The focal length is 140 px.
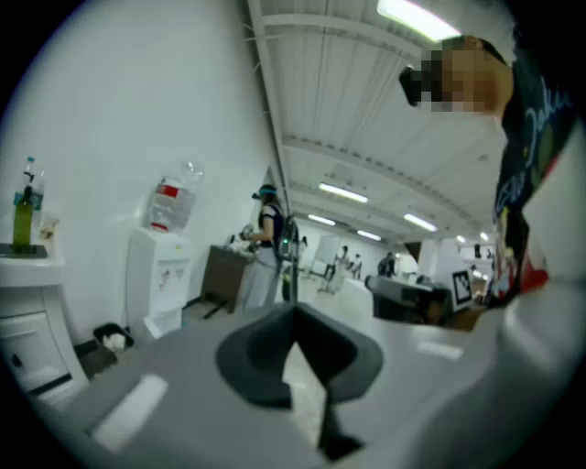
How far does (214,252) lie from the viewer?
1458 mm

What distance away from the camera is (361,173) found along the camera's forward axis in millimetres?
2648

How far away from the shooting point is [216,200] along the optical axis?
4.461 feet

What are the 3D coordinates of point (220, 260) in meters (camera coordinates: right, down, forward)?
(-0.846, 0.298, 1.452)

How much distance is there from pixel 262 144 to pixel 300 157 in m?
1.046

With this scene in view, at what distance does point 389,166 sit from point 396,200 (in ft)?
4.448

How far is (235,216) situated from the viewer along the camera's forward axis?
1891mm

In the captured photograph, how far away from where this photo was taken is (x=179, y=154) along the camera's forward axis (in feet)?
2.395

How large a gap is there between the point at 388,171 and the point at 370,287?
9.490ft

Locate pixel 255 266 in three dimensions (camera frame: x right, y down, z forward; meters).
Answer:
(-0.357, 0.293, 1.237)

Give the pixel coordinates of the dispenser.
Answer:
(157,270)

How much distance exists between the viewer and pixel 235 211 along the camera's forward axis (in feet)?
6.025

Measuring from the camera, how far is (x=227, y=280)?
4.708 ft

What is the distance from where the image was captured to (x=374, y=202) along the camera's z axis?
11.970 feet

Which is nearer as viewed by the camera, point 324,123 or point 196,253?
point 196,253

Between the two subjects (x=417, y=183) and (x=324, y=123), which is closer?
(x=324, y=123)

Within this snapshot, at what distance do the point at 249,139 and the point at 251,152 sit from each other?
192 mm

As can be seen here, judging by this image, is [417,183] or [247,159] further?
[417,183]
